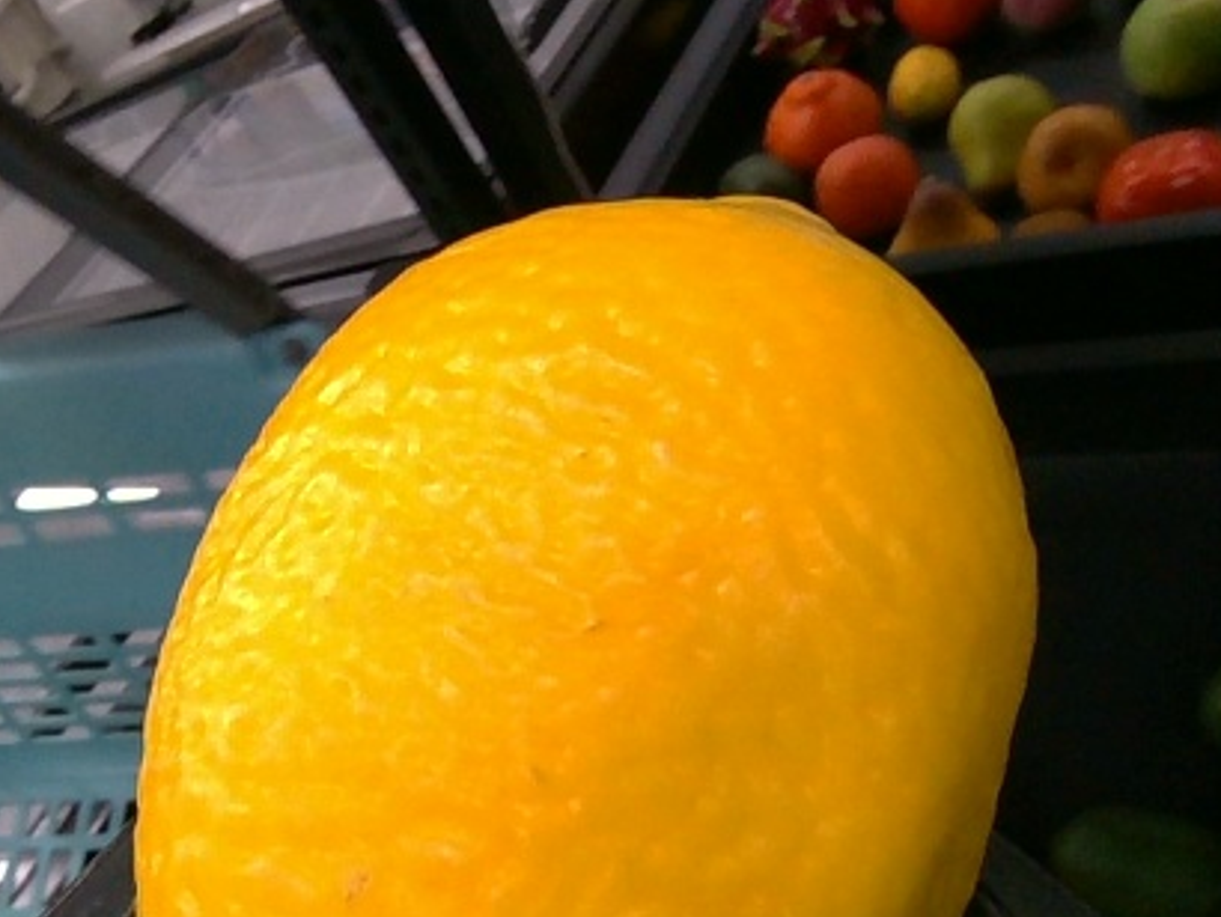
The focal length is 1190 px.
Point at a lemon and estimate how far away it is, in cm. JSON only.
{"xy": [594, 659], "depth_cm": 6.5}
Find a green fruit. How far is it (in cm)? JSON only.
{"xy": [1153, 873], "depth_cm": 50.6}
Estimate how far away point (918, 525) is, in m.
0.069
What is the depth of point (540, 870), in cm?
6.3
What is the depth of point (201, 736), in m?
0.072
